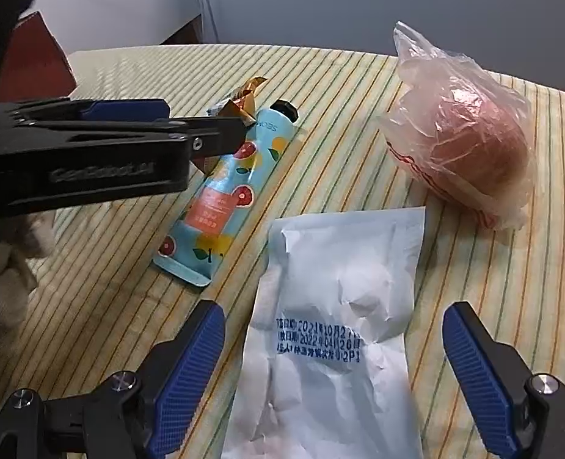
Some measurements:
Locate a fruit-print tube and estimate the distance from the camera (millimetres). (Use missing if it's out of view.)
x=223, y=198, 181 mm
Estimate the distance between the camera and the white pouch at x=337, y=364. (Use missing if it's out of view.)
124 mm.
